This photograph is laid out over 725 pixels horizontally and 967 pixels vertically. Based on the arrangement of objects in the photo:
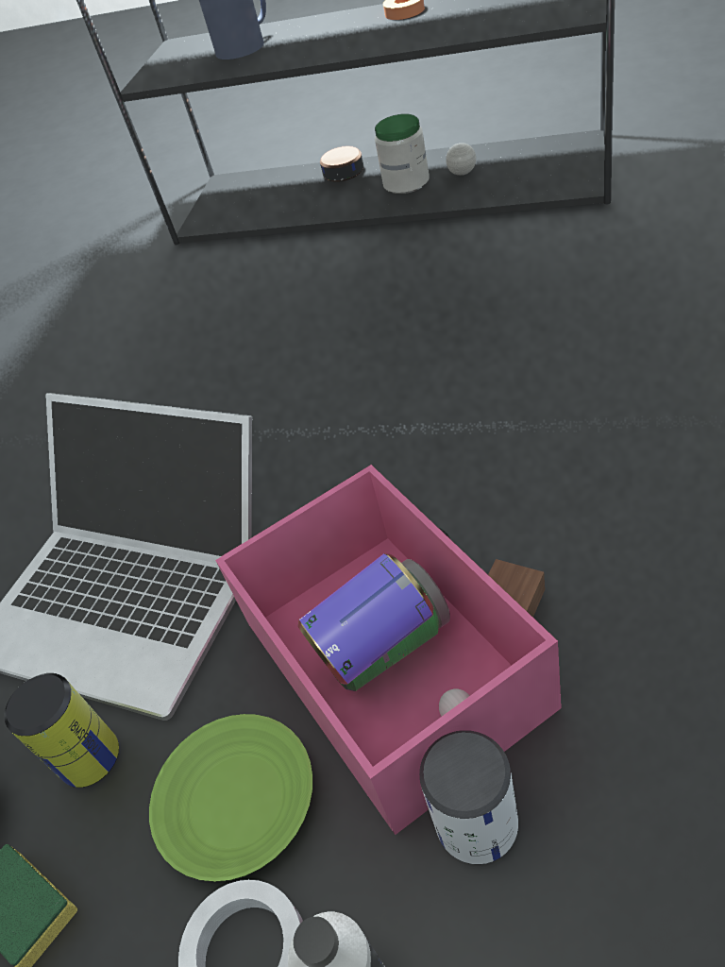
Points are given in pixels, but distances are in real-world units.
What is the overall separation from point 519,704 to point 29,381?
102.4cm

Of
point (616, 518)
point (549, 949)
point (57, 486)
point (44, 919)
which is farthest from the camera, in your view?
point (57, 486)

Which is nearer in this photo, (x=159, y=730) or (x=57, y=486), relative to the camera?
(x=159, y=730)

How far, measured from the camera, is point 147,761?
0.85m

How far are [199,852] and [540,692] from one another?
35.0cm

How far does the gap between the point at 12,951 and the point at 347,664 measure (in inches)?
15.12

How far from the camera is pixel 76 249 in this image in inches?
66.78

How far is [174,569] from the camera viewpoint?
3.325 feet

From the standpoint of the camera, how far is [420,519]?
0.85 m

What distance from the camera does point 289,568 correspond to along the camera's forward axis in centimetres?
92.4

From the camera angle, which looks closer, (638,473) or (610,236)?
(638,473)

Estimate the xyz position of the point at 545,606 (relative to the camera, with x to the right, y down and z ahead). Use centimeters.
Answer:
(19.7, 13.3, 88.7)

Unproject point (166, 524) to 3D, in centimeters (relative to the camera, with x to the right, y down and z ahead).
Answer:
(-24.4, 5.1, 102.5)

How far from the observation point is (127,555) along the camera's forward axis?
104.4 cm

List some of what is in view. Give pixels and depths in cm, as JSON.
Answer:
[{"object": "plate", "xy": [230, 797], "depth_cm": 80.3}]

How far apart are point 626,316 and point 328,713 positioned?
0.77m

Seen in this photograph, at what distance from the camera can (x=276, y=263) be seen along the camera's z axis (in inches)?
58.97

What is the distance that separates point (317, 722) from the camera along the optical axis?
2.755ft
